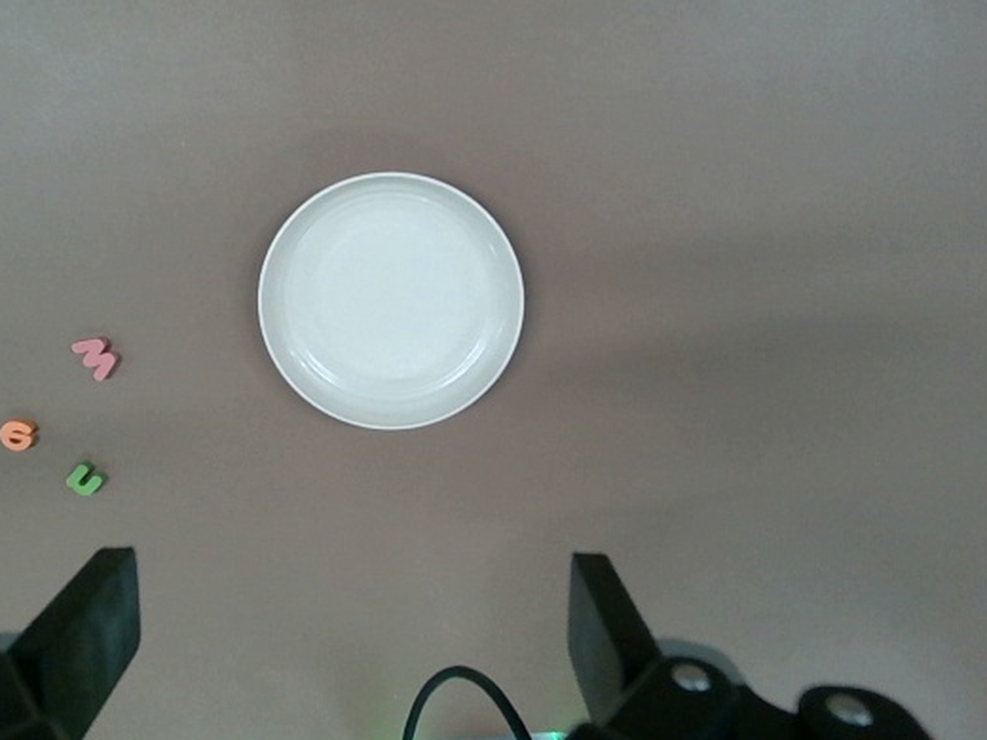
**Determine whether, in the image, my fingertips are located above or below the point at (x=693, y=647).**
Above

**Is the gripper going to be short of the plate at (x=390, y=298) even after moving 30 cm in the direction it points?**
Yes

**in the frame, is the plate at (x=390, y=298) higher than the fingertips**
Yes

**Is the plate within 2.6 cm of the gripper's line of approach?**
Yes

